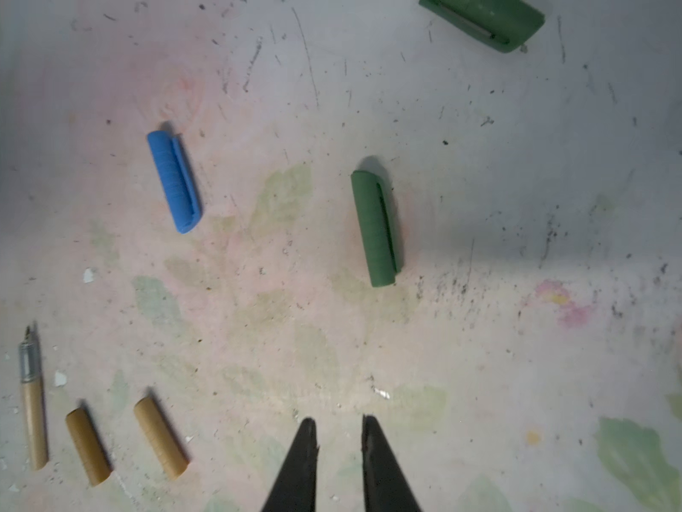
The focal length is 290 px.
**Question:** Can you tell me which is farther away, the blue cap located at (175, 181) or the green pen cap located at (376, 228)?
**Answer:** The blue cap

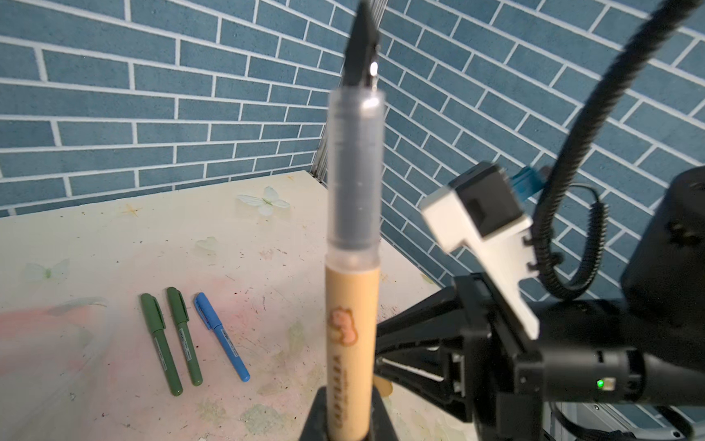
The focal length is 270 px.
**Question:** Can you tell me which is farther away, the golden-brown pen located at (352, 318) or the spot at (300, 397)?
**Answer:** The spot at (300, 397)

